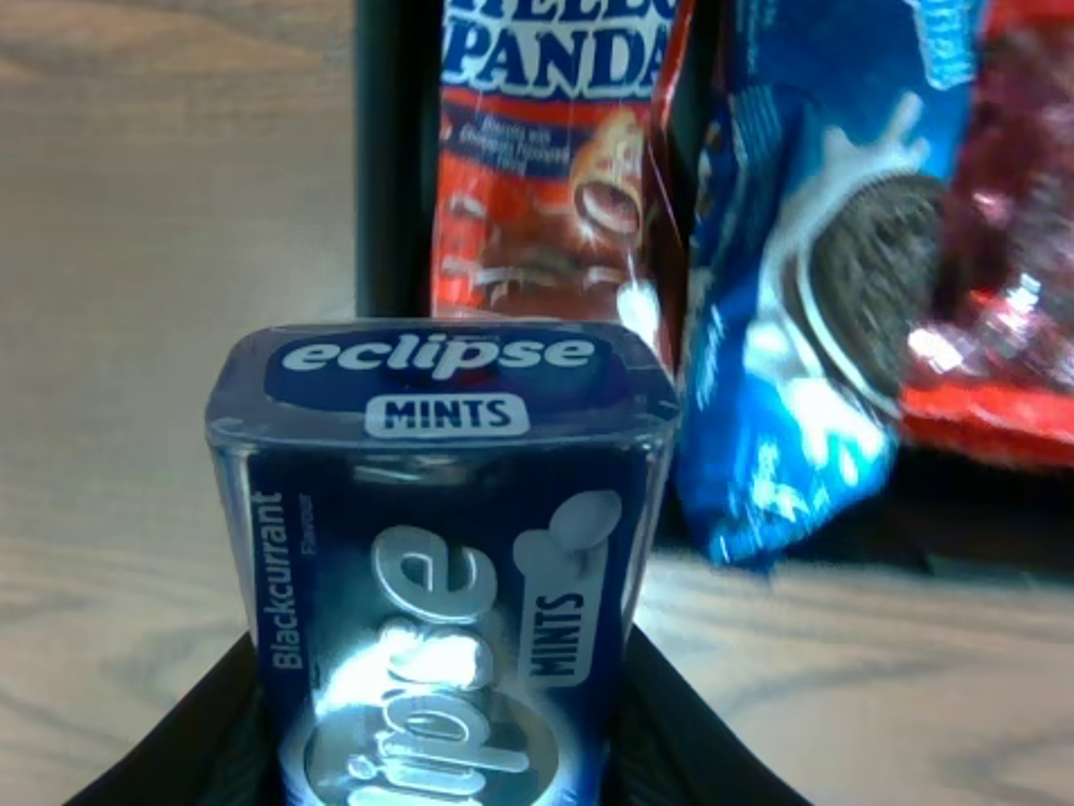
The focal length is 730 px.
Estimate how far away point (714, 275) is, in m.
0.141
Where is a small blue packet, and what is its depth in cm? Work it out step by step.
Position in the image: (847, 70)
Opposite edges: (693, 253), (931, 291)
Size in pixels = sqrt((931 - 693)**2 + (291 - 253)**2) = 241 px
Real size ~ 4.3 cm
Depth = focal length * real size / size in pixels = 730 * 4.3 / 241 = 13.0 cm
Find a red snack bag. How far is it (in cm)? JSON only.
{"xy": [1027, 392], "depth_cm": 15.0}
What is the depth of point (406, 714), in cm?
7.1
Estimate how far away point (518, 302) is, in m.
0.159
